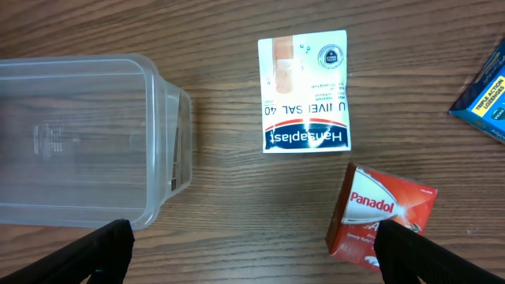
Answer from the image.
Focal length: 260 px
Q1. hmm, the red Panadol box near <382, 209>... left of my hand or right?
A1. Right

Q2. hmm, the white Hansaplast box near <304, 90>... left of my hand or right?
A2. Right

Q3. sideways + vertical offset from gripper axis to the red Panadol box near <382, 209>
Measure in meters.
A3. 0.117 m right / 0.079 m down

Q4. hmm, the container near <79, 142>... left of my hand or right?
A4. Left

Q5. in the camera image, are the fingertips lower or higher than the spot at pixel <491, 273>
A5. Higher

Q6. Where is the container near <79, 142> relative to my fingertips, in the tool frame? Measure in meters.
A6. 0.212 m left / 0.060 m down / 0.210 m forward

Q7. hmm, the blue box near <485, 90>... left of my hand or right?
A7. Right

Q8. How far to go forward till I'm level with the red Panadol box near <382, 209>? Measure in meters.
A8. About 0.110 m

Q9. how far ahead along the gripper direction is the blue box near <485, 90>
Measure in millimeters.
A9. About 139 mm

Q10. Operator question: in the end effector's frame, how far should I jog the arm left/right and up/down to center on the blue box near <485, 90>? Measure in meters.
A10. 0.195 m right / 0.022 m up

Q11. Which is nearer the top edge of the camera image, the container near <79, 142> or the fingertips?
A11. The container near <79, 142>

